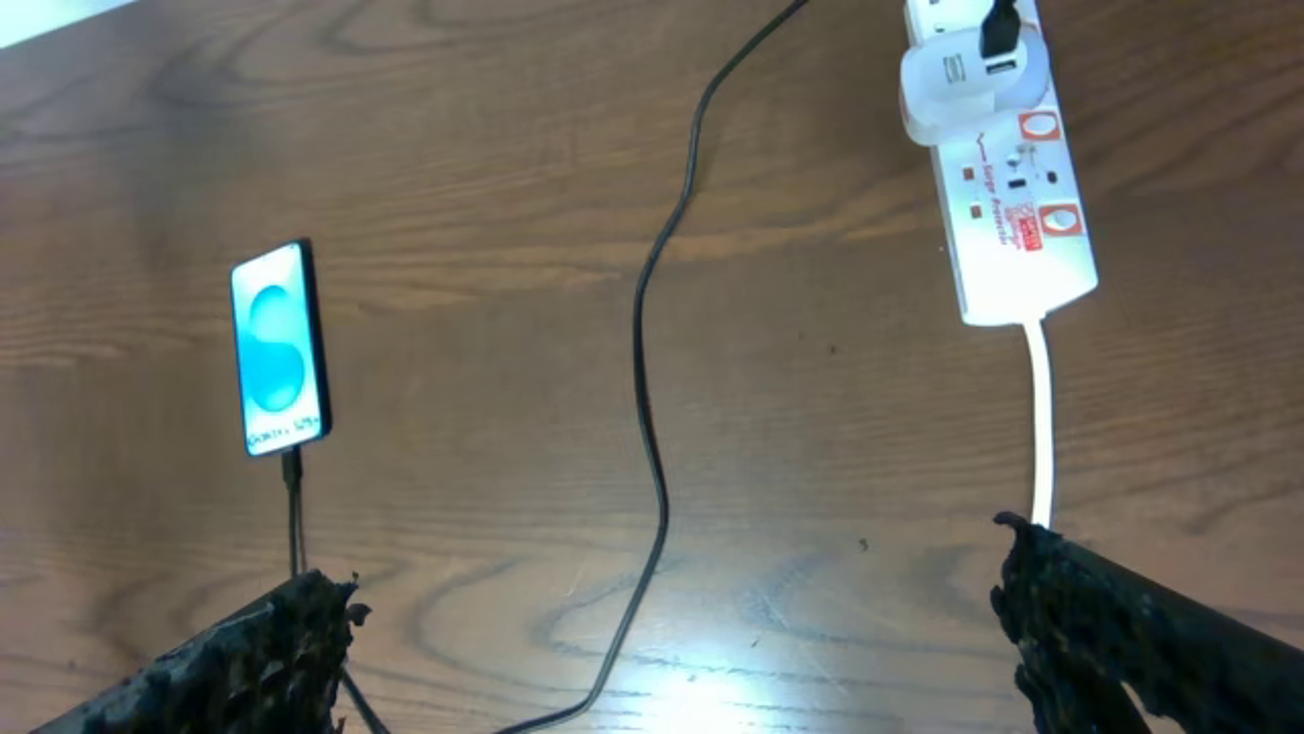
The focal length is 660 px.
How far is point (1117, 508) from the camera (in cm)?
33.8
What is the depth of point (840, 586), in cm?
37.1
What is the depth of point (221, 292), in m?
0.542
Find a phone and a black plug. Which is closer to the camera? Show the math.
Phone: pixel (274, 286), depth ~ 51.4 cm
Black plug: pixel (999, 39), depth ~ 33.1 cm
Compare the depths: 33.1 < 51.4
Closer: black plug
